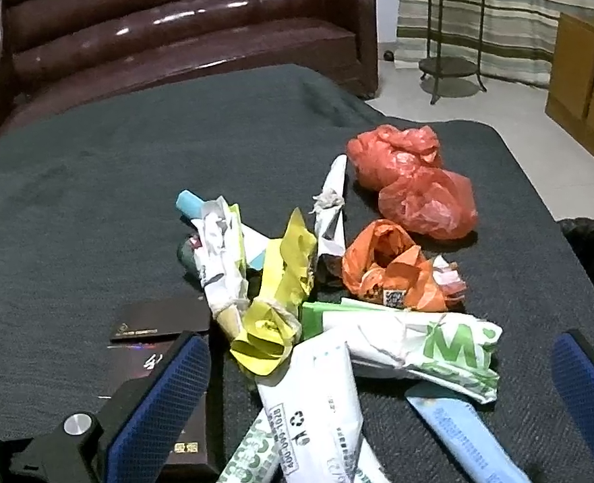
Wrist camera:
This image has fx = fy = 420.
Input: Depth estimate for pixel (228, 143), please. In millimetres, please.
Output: I'd estimate 353 mm.
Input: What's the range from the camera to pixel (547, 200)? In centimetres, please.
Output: I'd estimate 111.2 cm.
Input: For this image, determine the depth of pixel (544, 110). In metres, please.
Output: Its depth is about 1.553 m.
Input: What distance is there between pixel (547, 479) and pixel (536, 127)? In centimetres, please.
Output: Around 170.1 cm, point to point.
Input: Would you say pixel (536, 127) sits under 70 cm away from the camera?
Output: No.
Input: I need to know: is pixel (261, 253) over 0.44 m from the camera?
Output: No.
